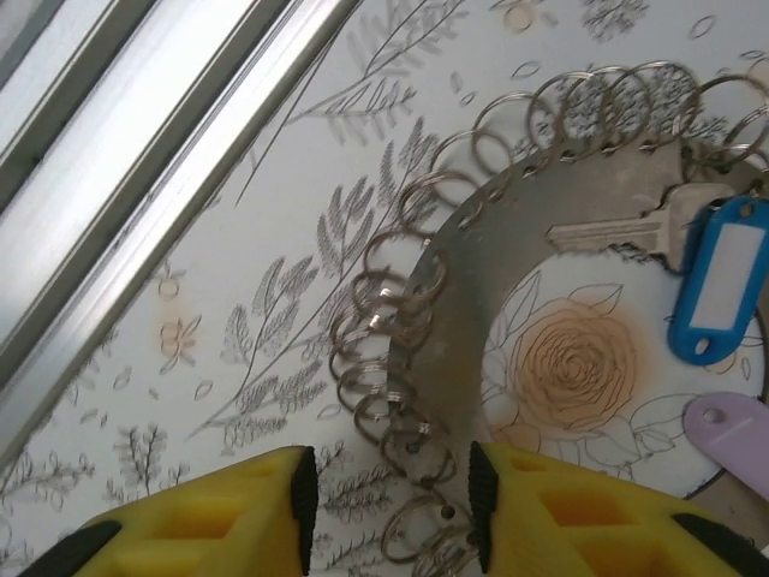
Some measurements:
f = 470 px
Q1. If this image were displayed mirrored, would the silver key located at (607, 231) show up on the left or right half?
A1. left

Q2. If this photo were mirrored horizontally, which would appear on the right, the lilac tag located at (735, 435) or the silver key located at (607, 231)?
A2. the silver key

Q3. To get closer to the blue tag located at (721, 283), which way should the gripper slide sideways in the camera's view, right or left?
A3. right

